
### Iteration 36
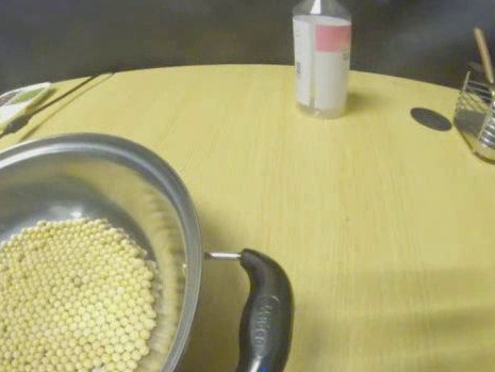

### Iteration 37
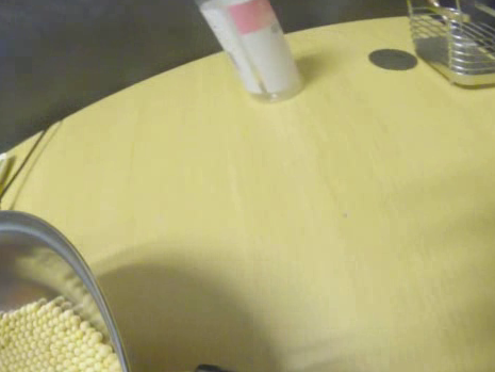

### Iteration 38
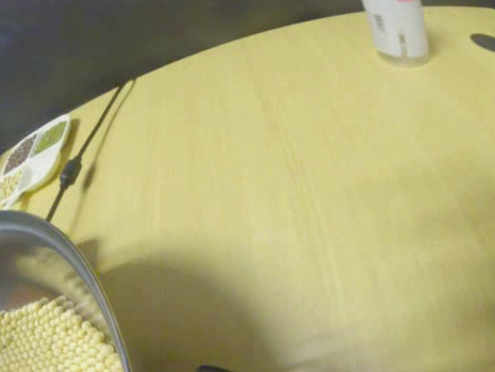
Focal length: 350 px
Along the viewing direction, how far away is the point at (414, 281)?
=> 20.2 centimetres
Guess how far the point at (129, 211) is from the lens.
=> 33.4 centimetres
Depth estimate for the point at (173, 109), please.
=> 41.9 centimetres
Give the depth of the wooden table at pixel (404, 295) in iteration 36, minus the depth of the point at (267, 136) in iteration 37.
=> -11.7 centimetres
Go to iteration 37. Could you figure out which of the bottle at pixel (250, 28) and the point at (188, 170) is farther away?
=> The point at (188, 170)
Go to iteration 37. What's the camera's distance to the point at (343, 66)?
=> 37.3 centimetres
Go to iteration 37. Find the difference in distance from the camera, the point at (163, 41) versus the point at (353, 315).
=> 26.7 centimetres
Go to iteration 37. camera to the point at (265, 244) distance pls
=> 25.0 centimetres
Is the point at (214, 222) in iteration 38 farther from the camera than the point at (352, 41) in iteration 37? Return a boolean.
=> False
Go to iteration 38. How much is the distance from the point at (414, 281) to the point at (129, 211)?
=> 27.1 centimetres
